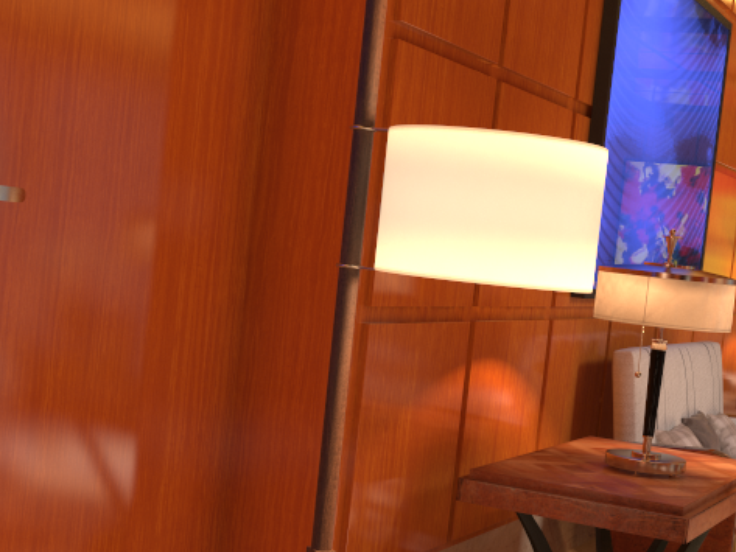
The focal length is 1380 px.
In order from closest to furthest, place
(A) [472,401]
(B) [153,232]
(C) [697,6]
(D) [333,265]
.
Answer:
(B) [153,232] < (D) [333,265] < (A) [472,401] < (C) [697,6]

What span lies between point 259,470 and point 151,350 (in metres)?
0.56

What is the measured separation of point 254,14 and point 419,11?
47cm

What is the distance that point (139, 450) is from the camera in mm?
3607

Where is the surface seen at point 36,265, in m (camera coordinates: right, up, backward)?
(-0.75, 0.02, -3.18)

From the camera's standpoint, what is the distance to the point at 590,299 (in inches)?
225

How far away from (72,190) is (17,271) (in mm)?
254

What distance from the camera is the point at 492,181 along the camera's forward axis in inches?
68.2

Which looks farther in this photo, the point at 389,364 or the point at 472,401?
the point at 472,401

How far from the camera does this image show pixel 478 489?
4182 millimetres

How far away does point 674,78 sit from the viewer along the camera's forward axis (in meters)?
6.32

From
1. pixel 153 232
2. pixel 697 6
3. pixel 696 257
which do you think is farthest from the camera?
pixel 696 257

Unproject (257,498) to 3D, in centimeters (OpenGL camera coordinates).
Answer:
(-32, -64, -396)

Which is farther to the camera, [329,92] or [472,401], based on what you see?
[472,401]

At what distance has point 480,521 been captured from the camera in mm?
4847

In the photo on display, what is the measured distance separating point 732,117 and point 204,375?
473 cm

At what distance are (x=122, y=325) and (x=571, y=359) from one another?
8.40 feet

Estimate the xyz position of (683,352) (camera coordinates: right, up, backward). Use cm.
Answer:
(145, -35, -626)

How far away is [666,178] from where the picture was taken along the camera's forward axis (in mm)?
6394

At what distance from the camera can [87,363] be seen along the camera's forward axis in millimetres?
3380

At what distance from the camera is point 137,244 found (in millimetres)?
3514

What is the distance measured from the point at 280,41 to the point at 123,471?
1.29 m

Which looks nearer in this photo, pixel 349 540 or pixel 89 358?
pixel 89 358
